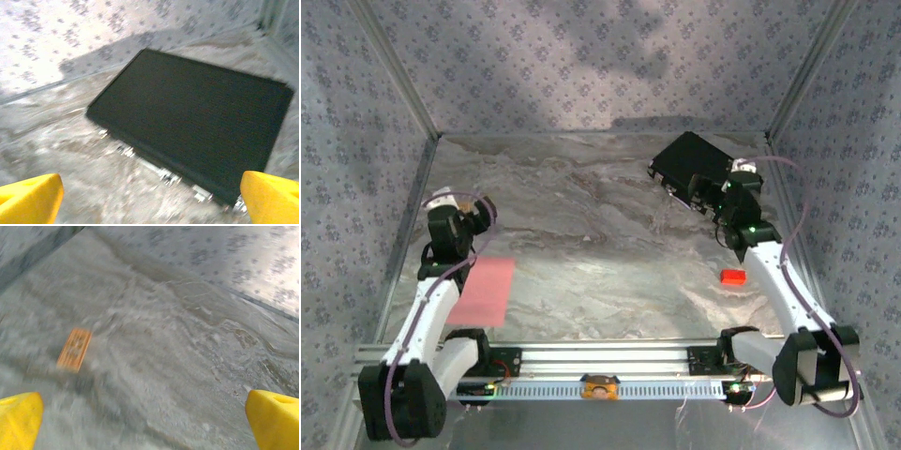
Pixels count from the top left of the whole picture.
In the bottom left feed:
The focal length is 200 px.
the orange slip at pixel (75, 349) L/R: left
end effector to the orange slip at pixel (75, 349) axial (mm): 169
